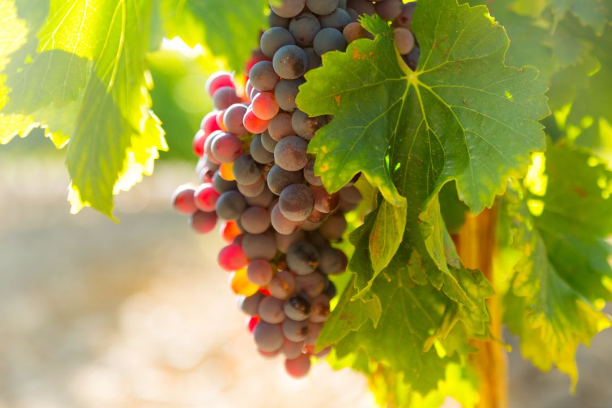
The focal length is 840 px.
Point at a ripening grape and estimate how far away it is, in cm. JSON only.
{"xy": [296, 202], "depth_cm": 37.0}
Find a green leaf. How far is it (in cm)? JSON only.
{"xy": [428, 106], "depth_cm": 37.3}
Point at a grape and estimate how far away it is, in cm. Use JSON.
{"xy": [307, 124], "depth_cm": 36.3}
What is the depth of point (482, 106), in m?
0.359
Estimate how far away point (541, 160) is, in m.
0.460
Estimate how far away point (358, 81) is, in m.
0.357
